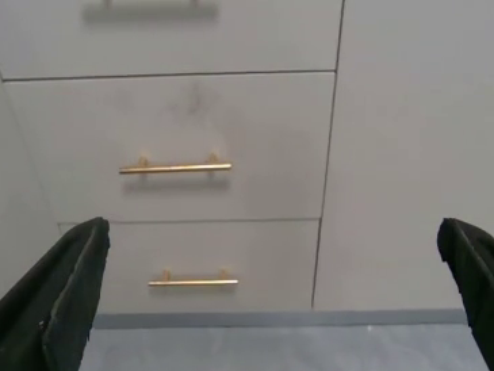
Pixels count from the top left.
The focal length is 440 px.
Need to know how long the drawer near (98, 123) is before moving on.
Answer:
16 in
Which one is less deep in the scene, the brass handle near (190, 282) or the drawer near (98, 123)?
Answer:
the drawer
